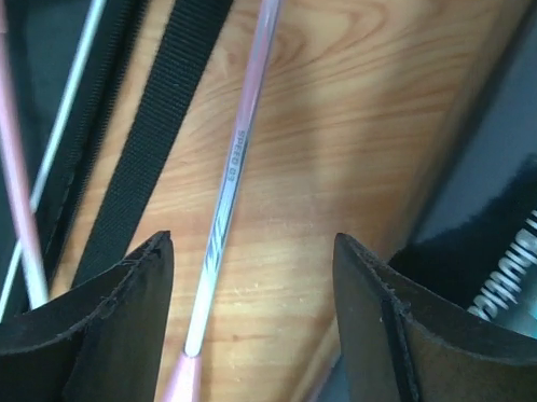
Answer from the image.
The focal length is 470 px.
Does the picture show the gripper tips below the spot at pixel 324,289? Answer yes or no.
No
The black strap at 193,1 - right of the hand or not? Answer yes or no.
No
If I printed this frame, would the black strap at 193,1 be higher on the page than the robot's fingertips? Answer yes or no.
Yes
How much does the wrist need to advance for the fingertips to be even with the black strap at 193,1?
2.9 in
